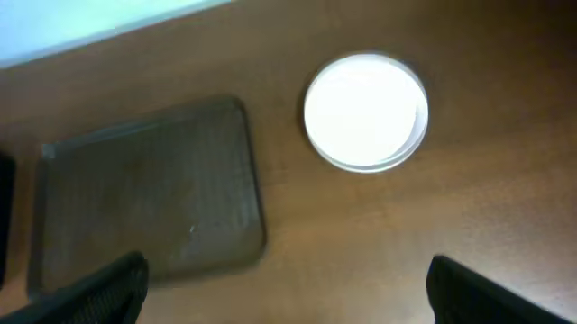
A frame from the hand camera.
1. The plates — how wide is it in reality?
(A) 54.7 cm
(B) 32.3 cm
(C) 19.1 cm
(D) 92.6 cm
(C)
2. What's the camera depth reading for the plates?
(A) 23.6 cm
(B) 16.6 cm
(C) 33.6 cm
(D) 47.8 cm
(D)
